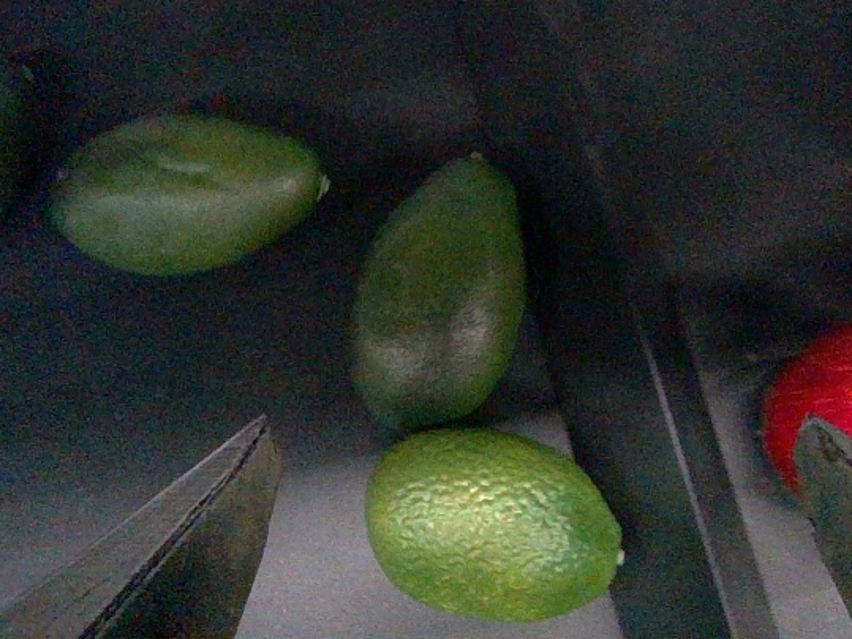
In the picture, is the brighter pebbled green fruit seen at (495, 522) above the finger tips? No
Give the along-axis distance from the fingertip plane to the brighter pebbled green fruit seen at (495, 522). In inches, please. 1.8 in
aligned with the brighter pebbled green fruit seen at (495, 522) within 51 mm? No
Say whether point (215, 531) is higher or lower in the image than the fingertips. Lower
